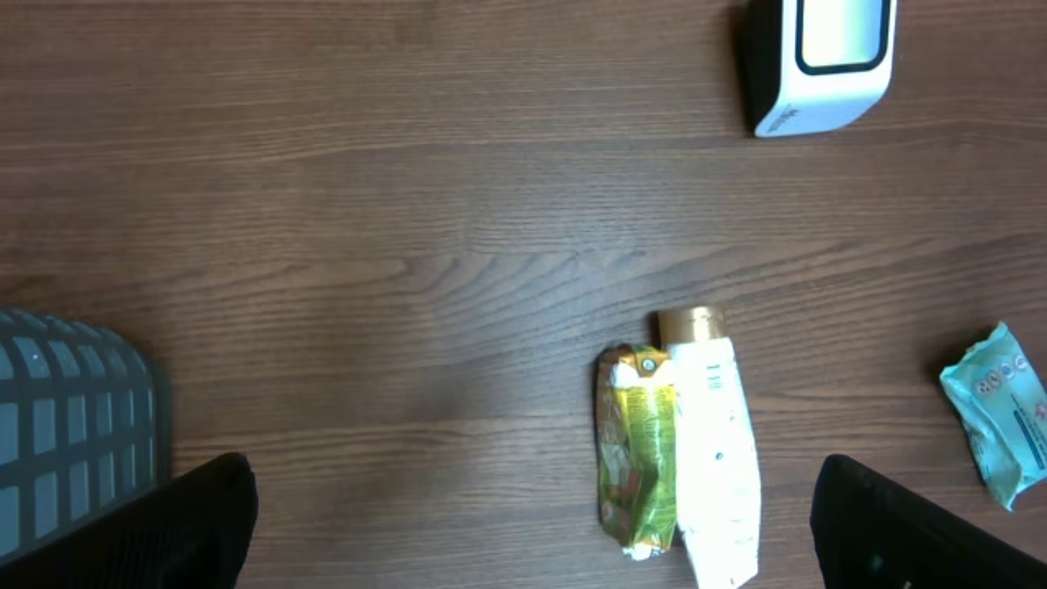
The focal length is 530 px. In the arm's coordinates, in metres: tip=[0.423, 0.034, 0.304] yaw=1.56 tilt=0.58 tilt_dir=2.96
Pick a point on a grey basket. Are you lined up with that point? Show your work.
Grey basket: pixel (85, 416)
Going straight down, the gripper lands at: (478, 386)
Offset right in the image ≈ -0.211 m
Offset up in the image ≈ -0.013 m
Image right, in the arm's axes = (cos(yaw), sin(yaw)) = (cos(1.56), sin(1.56)) = (0.011, 1.000)
Image up, in the arm's axes = (-sin(yaw), cos(yaw)) = (-1.000, 0.011)
Move = offset right × image right + offset up × image up = -0.211 × (0.011, 1.000) + (-0.013) × (-1.000, 0.011) = (0.011, -0.211) m
Target = tip + move = (0.423, 0.034) + (0.011, -0.211) = (0.434, -0.177) m
Length of the move = √(0.011² + (-0.211)²) = 0.211 m
Lined up (within 0.02 m)? 0.211 ≥ 0.02, so no
